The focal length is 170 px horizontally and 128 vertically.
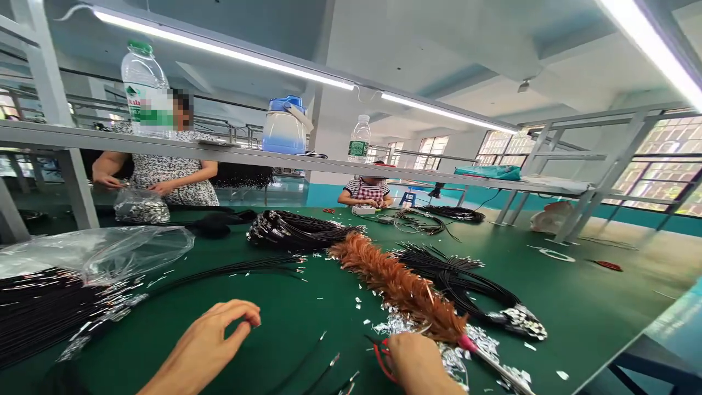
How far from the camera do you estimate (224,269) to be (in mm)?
522

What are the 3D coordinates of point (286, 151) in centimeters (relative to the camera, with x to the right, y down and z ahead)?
(-16.7, -16.9, 47.9)

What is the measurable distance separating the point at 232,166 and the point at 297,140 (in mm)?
1478

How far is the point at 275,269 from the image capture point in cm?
53.8

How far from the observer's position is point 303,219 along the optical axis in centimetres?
86.2

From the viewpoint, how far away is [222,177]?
175.6 centimetres

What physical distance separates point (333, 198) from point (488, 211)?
185.3cm

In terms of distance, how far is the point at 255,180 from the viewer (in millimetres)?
1859

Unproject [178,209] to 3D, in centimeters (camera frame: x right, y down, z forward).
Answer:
(-139.3, 14.0, 142.0)

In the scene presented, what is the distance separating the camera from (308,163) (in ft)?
1.47

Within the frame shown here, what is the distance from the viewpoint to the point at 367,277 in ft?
1.69

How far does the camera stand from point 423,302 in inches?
16.41

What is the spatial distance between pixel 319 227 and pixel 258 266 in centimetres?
36.7

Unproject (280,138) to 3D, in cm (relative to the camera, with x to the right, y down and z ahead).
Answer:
(-17.8, -20.9, 46.5)

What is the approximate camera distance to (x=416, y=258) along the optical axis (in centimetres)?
68.4

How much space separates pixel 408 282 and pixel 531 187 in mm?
890
